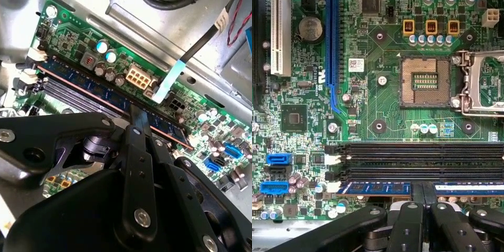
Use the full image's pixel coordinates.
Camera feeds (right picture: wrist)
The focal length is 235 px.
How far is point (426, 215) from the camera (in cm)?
11.8
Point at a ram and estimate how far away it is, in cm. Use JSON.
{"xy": [375, 187], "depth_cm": 18.3}
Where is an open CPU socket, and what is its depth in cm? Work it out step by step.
Position in the image: (423, 82)
Endpoints: (424, 57), (424, 107)
Size in pixels = 107 - 57 = 50 px
True size: about 4.1 cm
Distance = focal length * true size / size in pixels = 235 * 4.1 / 50 = 19.3 cm
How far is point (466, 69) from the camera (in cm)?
19.1
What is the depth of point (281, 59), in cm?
18.2
